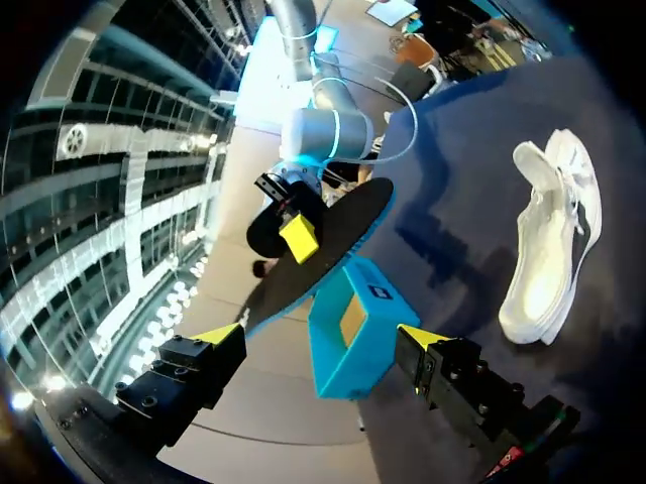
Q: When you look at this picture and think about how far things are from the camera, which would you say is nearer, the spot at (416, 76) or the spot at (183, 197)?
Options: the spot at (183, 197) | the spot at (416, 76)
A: the spot at (416, 76)
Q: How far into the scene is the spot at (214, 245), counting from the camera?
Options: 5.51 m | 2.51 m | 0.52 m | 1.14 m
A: 2.51 m
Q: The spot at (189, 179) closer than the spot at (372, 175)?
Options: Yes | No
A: No
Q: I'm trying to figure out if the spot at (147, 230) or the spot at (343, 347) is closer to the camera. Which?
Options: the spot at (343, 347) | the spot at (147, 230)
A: the spot at (343, 347)
